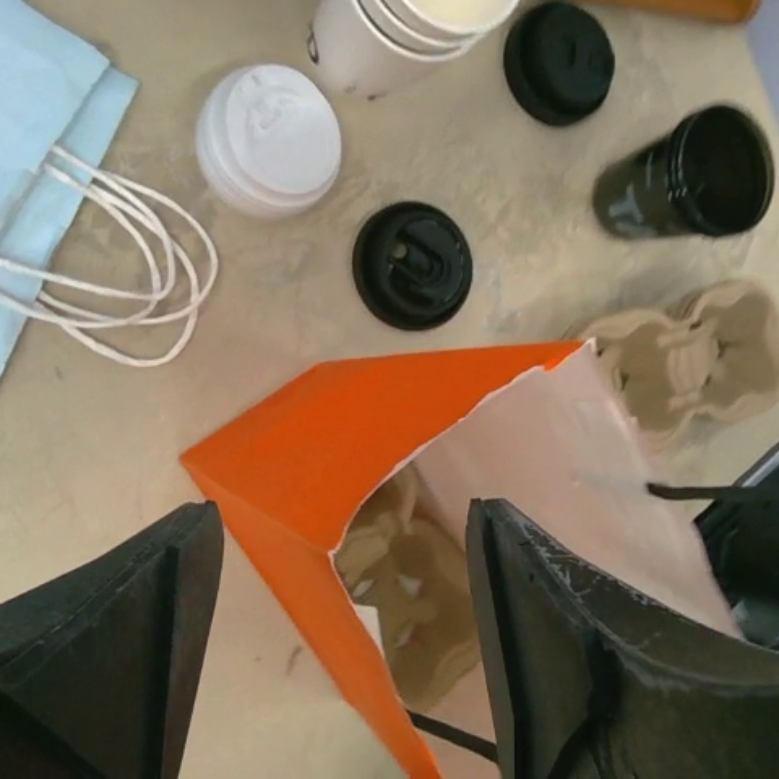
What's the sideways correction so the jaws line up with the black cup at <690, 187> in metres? Right 0.214m.
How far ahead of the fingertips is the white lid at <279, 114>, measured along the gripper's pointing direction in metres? Approximately 0.328m.
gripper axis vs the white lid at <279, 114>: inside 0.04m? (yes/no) No.
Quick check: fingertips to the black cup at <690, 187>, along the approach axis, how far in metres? Approximately 0.335m.
